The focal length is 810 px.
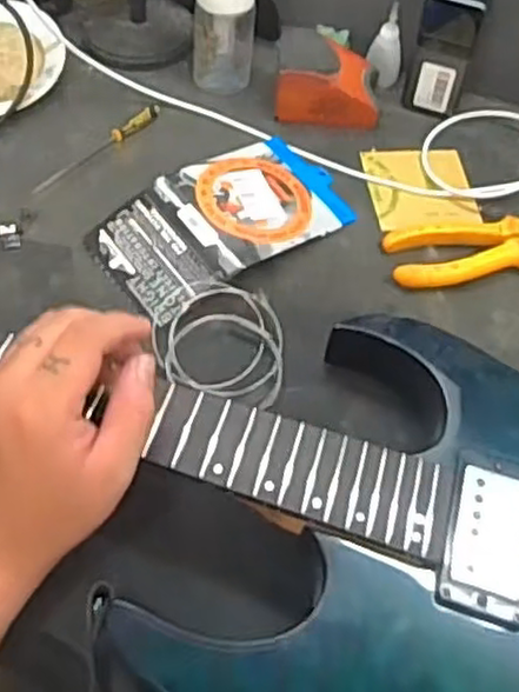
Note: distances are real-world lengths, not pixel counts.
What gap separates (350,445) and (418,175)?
309 millimetres

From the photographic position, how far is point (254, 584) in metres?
0.493

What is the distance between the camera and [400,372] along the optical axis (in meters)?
0.561

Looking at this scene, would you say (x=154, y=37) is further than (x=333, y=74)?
Yes

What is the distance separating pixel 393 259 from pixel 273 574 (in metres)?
0.269

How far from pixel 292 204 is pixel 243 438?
237mm

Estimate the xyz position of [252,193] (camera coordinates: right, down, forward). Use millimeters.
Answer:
(-6, -126, 647)

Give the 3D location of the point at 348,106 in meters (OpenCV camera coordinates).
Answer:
(0.081, -0.217, 0.704)

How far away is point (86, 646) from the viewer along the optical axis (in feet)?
1.477

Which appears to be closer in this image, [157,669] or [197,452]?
[157,669]

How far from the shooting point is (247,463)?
47.8 cm

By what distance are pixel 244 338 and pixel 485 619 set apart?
0.243 m

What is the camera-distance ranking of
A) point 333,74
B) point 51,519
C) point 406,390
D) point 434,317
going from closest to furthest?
point 51,519, point 406,390, point 434,317, point 333,74

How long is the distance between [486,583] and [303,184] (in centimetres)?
34.9

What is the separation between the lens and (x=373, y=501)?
473 millimetres

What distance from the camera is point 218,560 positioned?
505 millimetres

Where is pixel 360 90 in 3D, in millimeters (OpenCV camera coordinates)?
(92, -233, 707)

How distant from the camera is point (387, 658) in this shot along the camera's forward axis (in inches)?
17.17

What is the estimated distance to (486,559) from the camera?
46.2 cm

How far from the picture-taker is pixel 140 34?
77.6 cm

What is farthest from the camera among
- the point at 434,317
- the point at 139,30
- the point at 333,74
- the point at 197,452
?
the point at 139,30

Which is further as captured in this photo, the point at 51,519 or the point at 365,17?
the point at 365,17

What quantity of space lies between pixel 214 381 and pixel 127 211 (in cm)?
16.0
